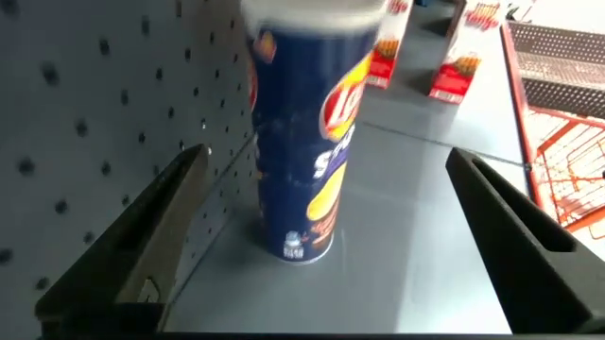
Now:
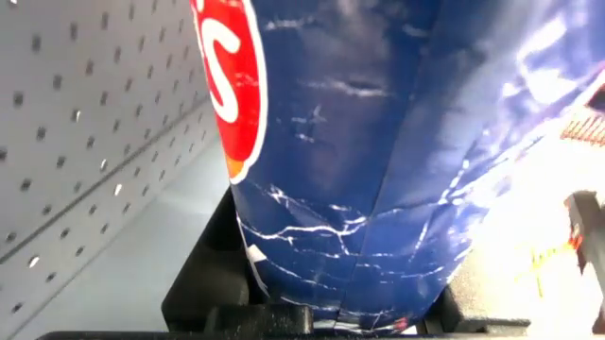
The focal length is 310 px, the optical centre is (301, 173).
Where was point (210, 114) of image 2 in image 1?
hidden
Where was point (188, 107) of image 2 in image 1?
hidden
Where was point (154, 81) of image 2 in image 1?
hidden
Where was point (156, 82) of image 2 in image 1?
hidden
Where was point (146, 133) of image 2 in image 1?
hidden
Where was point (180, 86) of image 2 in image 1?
hidden
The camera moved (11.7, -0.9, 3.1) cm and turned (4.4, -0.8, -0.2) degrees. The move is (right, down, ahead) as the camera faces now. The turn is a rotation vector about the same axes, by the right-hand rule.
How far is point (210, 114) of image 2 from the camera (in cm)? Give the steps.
Match in image 1: hidden, so can't triangulate
Depth: about 35.6 cm
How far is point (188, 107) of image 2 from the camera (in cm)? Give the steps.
Match in image 1: hidden, so can't triangulate
Depth: about 31.5 cm
